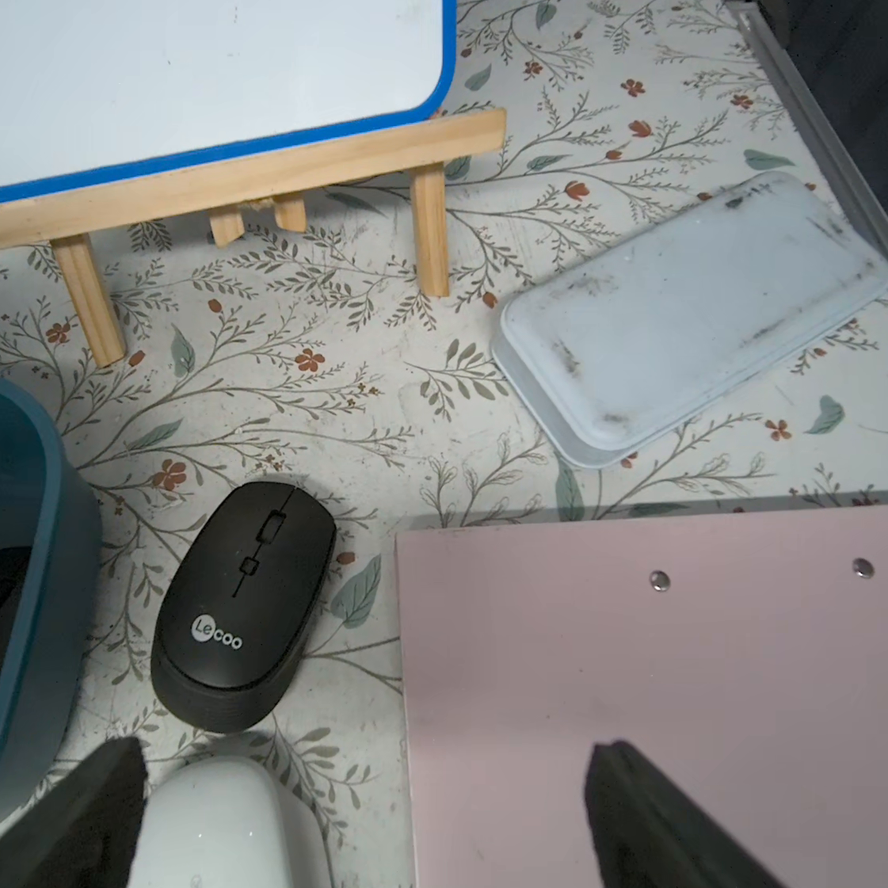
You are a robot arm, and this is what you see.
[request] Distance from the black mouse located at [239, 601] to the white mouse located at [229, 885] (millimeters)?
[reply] Estimated: 86 millimeters.
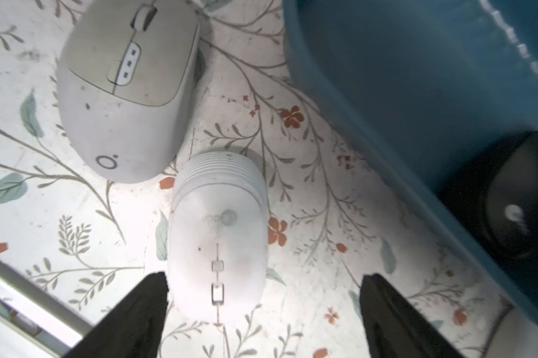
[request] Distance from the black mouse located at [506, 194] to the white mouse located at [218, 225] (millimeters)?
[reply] Estimated: 177 millimeters.
